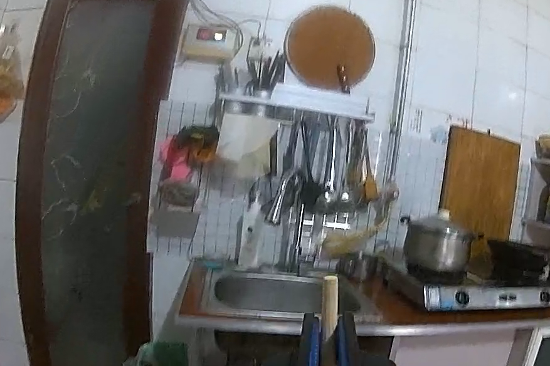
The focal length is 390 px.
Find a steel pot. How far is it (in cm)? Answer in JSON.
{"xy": [437, 245], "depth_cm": 126.3}
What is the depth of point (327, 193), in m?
1.396
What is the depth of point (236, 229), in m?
1.470
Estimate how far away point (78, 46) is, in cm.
120.2
